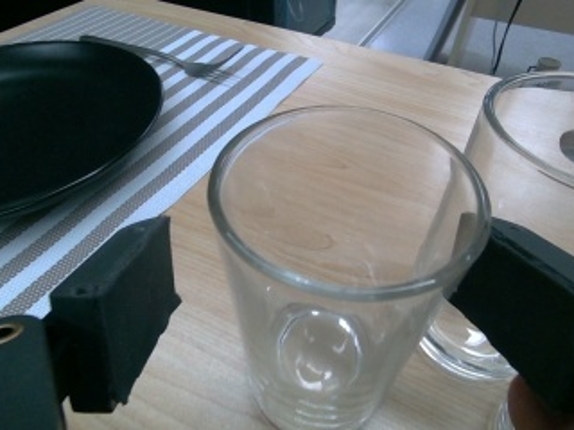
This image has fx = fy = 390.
Q: Quick one: depth of the point at (395,314)?
A: 69 mm
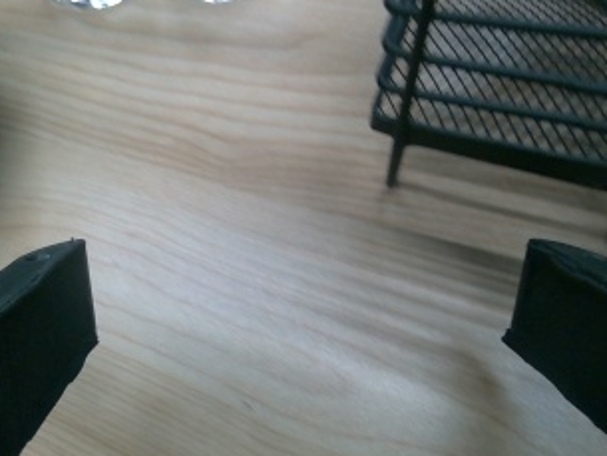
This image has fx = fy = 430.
Q: Quick one: depth of the point at (542,224)?
A: 131 mm
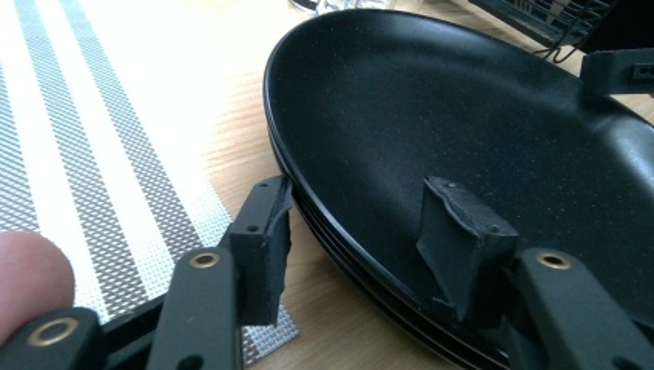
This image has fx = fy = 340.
Q: Quick one: depth of the point at (116,238)?
A: 121 mm
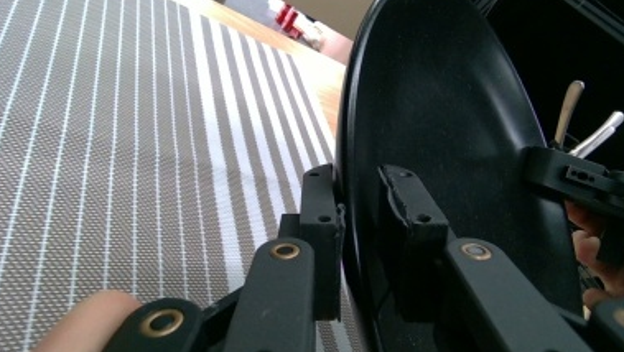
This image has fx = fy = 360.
Q: Quick one: depth of the point at (570,180)?
A: 205 mm
